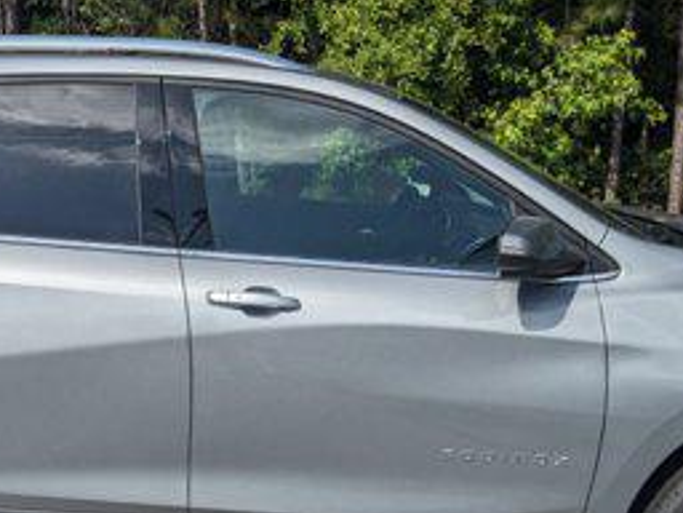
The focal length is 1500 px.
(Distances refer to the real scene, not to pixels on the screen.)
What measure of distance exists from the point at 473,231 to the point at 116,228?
1.00 meters

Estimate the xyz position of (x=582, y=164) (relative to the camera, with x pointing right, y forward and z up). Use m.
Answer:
(2.60, 16.45, 0.98)

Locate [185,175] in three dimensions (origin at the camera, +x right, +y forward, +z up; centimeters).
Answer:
(-44, 420, 23)

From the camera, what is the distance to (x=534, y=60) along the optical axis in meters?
15.1

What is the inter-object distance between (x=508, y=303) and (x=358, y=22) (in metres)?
10.1

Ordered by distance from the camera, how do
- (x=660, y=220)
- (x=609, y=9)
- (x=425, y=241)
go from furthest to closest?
(x=609, y=9) > (x=660, y=220) > (x=425, y=241)

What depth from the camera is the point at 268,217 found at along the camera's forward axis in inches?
164

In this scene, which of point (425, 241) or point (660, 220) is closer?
point (425, 241)

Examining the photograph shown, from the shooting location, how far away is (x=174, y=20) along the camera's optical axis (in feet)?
51.6

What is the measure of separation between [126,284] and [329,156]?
68 centimetres

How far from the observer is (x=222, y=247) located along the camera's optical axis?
4.13m

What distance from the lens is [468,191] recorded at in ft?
14.0

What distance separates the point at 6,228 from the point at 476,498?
1.50m

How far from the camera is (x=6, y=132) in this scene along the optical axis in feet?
13.8

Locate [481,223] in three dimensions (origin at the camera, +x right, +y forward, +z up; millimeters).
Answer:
(392, 4261, 92)

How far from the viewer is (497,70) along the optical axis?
14714 millimetres

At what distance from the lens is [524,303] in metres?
4.13

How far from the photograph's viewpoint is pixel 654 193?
17608 mm

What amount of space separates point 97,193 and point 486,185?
3.59 feet

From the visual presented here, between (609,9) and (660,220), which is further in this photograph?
(609,9)

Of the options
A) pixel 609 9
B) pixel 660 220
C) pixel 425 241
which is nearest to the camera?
pixel 425 241

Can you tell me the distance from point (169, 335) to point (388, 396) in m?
0.61
